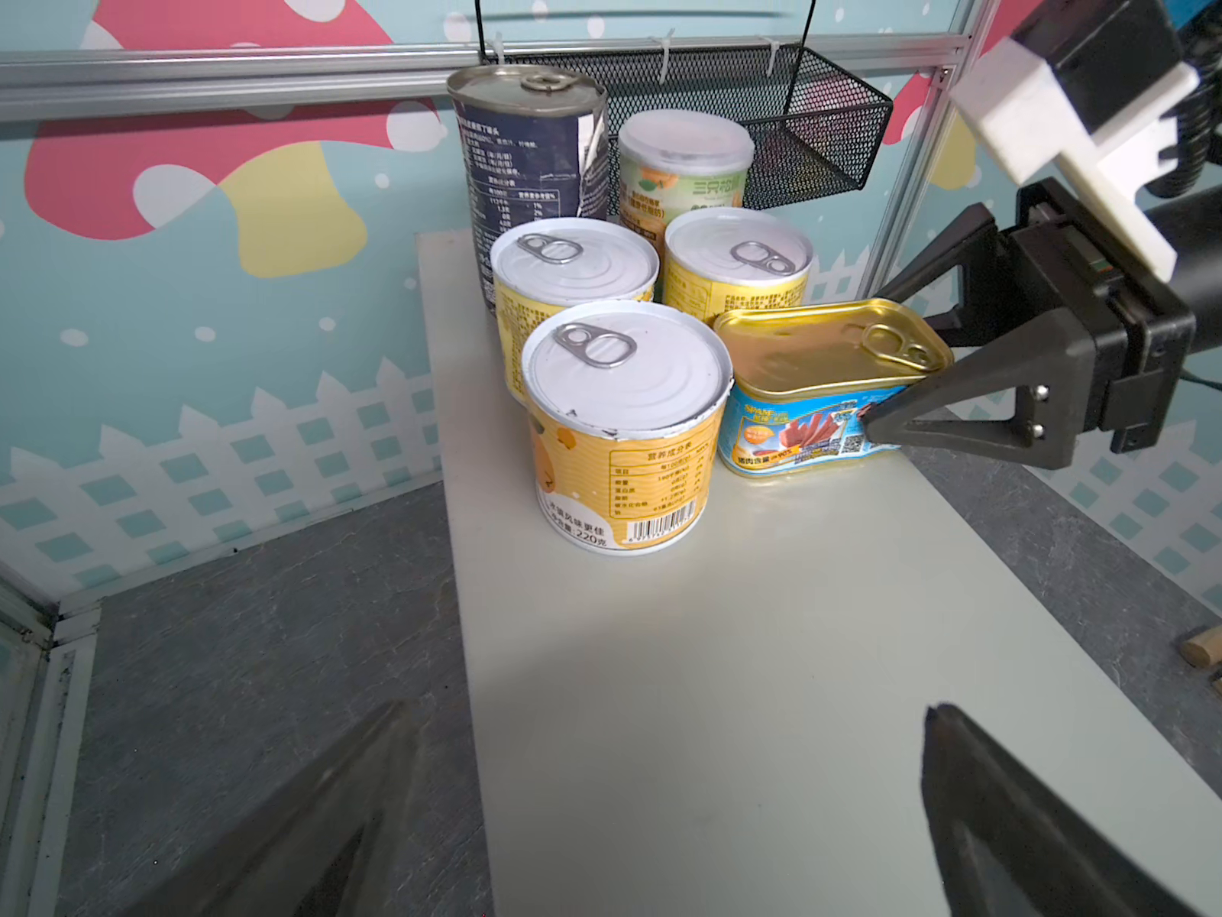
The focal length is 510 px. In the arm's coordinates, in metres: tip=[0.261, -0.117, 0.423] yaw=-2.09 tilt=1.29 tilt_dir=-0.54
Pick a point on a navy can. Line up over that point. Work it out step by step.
Navy can: at (531, 112)
Where the gripper would land: (646, 835)
Offset right in the image ≈ -0.059 m
Offset up in the image ≈ 0.223 m
Image right, in the arm's axes = (cos(yaw), sin(yaw)) = (cos(-2.09), sin(-2.09)) = (-0.496, -0.868)
Image up, in the arm's axes = (-sin(yaw), cos(yaw)) = (0.868, -0.496)
Move = offset right × image right + offset up × image up = -0.059 × (-0.496, -0.868) + 0.223 × (0.868, -0.496) = (0.223, -0.059) m
Target = tip + move = (0.261, -0.117) + (0.223, -0.059) = (0.484, -0.176) m
Distance to move = √(0.223² + (-0.059)²) = 0.231 m
Lined up before the move (within 0.02 m)? 0.231 ≥ 0.02, so no
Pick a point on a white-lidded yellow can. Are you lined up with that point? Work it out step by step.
White-lidded yellow can: at (741, 259)
Where the gripper would land: (646, 835)
Offset right in the image ≈ 0.038 m
Offset up in the image ≈ 0.203 m
Image right, in the arm's axes = (cos(yaw), sin(yaw)) = (cos(-2.09), sin(-2.09)) = (-0.496, -0.868)
Image up, in the arm's axes = (-sin(yaw), cos(yaw)) = (0.868, -0.496)
Move = offset right × image right + offset up × image up = 0.038 × (-0.496, -0.868) + 0.203 × (0.868, -0.496) = (0.157, -0.134) m
Target = tip + move = (0.261, -0.117) + (0.157, -0.134) = (0.418, -0.251) m
Distance to move = √(0.157² + (-0.134)²) = 0.206 m
Lined up (within 0.02 m)? 0.206 ≥ 0.02, so no
